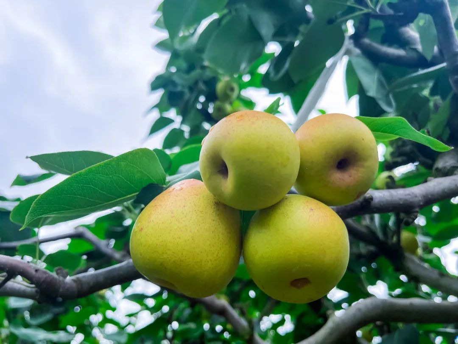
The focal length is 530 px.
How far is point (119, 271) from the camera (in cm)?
43.4
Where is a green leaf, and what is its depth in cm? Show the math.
Position in the image: (99, 187)
Edges: (22, 226), (160, 163)
Apparent size = √((160 − 22)² + (226 − 163)²) = 152 px
Physical size ≈ 10.1 cm
Distance from the camera = focal length × physical size / apparent size = 530 × 10.1 / 152 = 35.2 cm
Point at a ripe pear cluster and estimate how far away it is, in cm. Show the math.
Position in the image: (262, 185)
Edges: (139, 270), (376, 147)
Apparent size = √((376 − 139)² + (270 − 147)²) = 267 px
Physical size ≈ 16.5 cm
Distance from the camera = focal length × physical size / apparent size = 530 × 16.5 / 267 = 32.8 cm
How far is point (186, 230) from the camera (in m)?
0.323
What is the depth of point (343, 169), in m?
0.347
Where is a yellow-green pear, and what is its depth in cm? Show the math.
Position in the image: (188, 241)
Edges: (157, 195), (219, 289)
Apparent size = √((219 − 157)² + (289 − 195)²) = 113 px
Physical size ≈ 7.0 cm
Distance from the camera = focal length × physical size / apparent size = 530 × 7.0 / 113 = 32.8 cm
